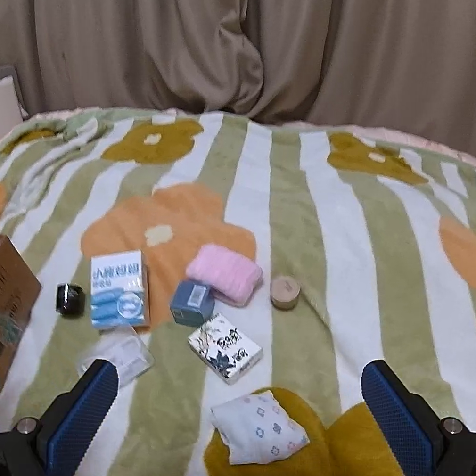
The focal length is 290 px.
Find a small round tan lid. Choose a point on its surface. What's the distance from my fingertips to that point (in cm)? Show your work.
Where the fingertips would meet: pixel (239, 361), depth ≈ 12.9 cm
Small round tan lid: pixel (285, 289), depth ≈ 32.3 cm
Ahead = object depth - fingertip depth = 32.3 - 12.9 = 19.4 cm
Right of the fingertips ≈ 5.3 cm
Down from the fingertips ≈ -2.8 cm
Distance = sqrt(ahead^2 + right^2 + down^2) = sqrt(19.4^2 + 5.3^2 + (-2.8)^2) = 20.3 cm
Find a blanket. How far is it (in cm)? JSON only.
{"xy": [422, 262], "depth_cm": 33.1}
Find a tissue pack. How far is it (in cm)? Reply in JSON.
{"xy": [118, 276], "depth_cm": 31.2}
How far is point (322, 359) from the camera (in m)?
0.289
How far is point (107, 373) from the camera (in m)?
0.100
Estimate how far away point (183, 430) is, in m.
0.241
